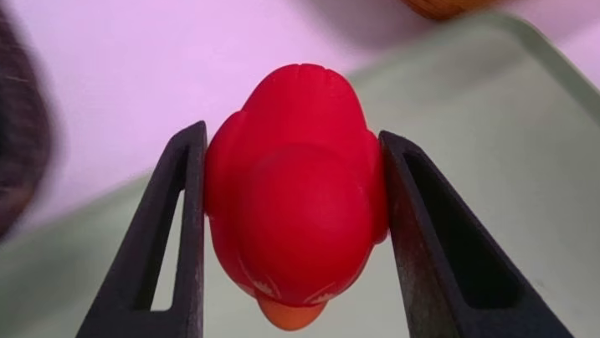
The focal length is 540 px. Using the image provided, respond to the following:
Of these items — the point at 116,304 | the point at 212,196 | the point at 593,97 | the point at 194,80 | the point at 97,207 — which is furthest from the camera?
the point at 593,97

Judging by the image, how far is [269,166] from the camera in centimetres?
8.4

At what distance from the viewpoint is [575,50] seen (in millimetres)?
379

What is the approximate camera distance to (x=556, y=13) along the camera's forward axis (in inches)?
15.47

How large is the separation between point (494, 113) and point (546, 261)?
93 millimetres

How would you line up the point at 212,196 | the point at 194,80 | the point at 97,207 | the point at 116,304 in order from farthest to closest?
the point at 194,80 > the point at 97,207 > the point at 212,196 > the point at 116,304

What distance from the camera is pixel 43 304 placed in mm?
253

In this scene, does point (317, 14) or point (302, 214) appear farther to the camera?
point (317, 14)

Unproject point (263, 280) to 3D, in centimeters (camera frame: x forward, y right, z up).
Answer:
(8.4, -0.6, -1.7)

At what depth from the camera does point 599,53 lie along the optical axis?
14.98 inches

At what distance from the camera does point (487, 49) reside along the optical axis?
363 millimetres

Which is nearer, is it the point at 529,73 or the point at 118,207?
the point at 118,207

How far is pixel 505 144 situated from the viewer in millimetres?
332

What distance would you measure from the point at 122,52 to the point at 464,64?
21.7cm

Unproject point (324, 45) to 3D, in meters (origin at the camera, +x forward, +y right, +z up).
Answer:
(0.350, 0.015, 0.079)

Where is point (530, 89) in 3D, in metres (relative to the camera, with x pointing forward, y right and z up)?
(0.354, 0.144, 0.050)

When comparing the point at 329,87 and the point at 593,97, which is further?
the point at 593,97

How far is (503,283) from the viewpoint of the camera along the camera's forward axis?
7.6 centimetres

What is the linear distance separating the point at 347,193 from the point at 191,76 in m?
0.26

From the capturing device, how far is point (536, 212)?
31.5 cm

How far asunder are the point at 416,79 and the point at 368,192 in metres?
0.26

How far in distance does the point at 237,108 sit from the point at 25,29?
0.14 meters
